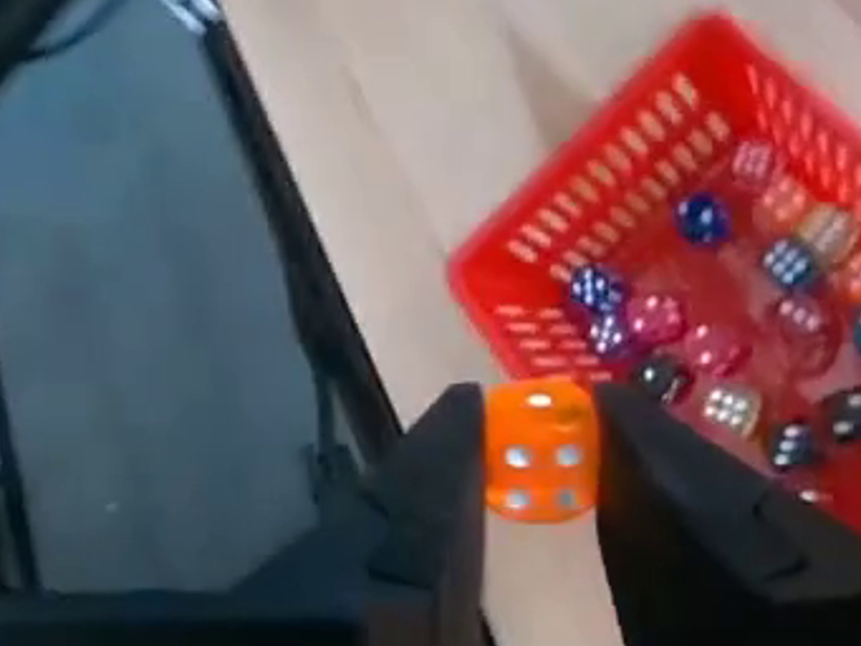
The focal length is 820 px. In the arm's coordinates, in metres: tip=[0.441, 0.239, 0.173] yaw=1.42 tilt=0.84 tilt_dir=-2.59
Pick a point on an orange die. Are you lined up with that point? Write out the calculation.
Orange die: at (541, 447)
Spot straight below the gripper: (547, 412)
Gap right in the image ≈ 0.005 m
Gap up in the image ≈ -0.005 m
Image right, in the arm's axes = (cos(yaw), sin(yaw)) = (cos(1.42), sin(1.42)) = (0.150, 0.989)
Image up, in the arm's axes = (-sin(yaw), cos(yaw)) = (-0.989, 0.150)
Move = gap right * image right + gap up * image up = 0.005 * (0.150, 0.989) + (-0.005) * (-0.989, 0.150) = (0.006, 0.004) m
Goal = tip + move = (0.441, 0.239) + (0.006, 0.004) = (0.447, 0.243) m
Distance to move = sqrt(0.006^2 + 0.004^2) = 0.007 m
Lined up (within 0.02 m)? 0.007 < 0.02, so yes
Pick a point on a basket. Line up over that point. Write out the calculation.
Basket: at (829, 324)
Spot straight below the gripper: (547, 412)
Gap right in the image ≈ 0.002 m
Gap up in the image ≈ 0.036 m
Image right, in the arm's axes = (cos(yaw), sin(yaw)) = (cos(1.42), sin(1.42)) = (0.150, 0.989)
Image up, in the arm's axes = (-sin(yaw), cos(yaw)) = (-0.989, 0.150)
Move = gap right * image right + gap up * image up = 0.002 * (0.150, 0.989) + 0.036 * (-0.989, 0.150) = (-0.035, 0.007) m
Goal = tip + move = (0.441, 0.239) + (-0.035, 0.007) = (0.406, 0.246) m
Distance to move = sqrt((-0.035)^2 + 0.007^2) = 0.036 m
Lined up before the move (within 0.02 m)? 0.036 >= 0.02, so no
